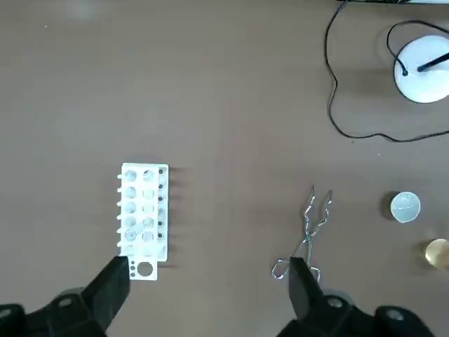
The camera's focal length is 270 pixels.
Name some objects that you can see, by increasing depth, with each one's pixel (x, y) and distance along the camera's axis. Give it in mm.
1. white round base: [432, 85]; 576 mm
2. small white cup: [405, 206]; 592 mm
3. metal tongs: [310, 231]; 616 mm

